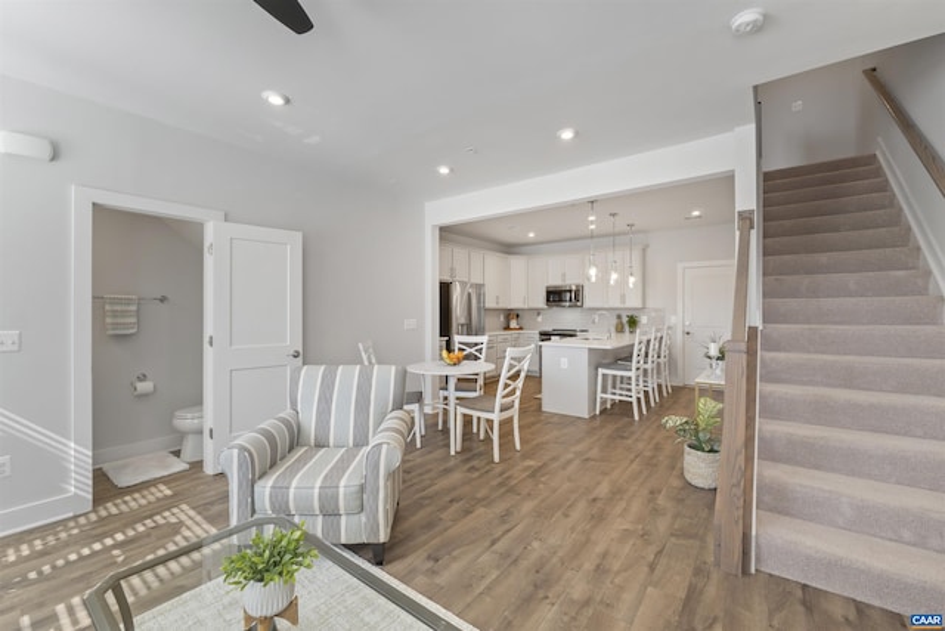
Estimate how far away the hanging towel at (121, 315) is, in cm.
337.3
